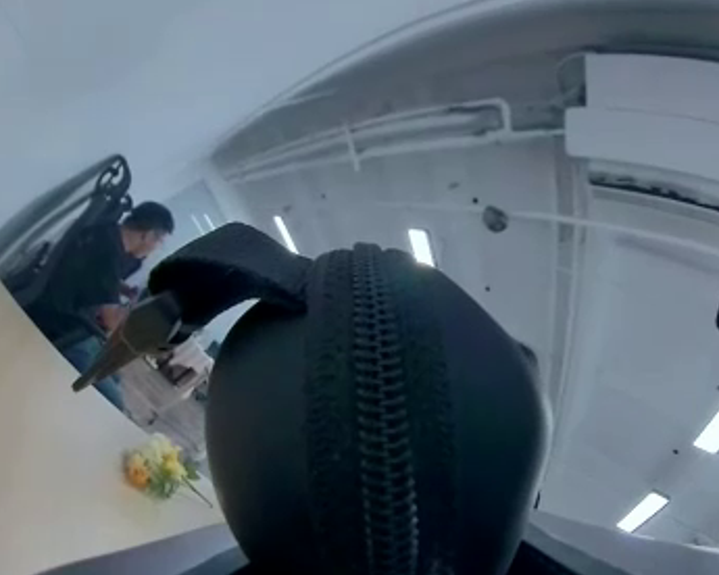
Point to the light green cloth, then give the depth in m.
No light green cloth visible.
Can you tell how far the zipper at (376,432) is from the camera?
Roughly 0.05 m.
